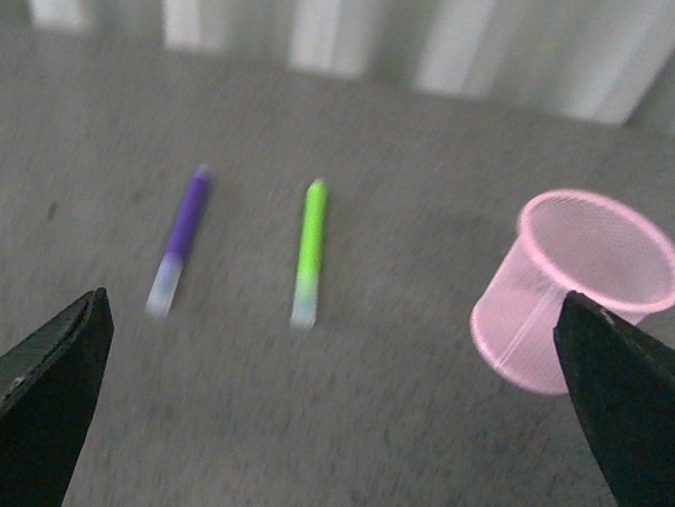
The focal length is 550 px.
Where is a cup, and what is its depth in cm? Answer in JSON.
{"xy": [580, 241], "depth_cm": 35.6}
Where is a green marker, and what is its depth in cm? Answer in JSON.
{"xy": [316, 195], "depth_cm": 45.8}
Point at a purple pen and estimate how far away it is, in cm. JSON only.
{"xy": [163, 289], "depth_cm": 38.1}
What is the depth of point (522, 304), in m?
0.326
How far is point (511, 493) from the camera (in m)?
0.302
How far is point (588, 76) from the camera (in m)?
0.597
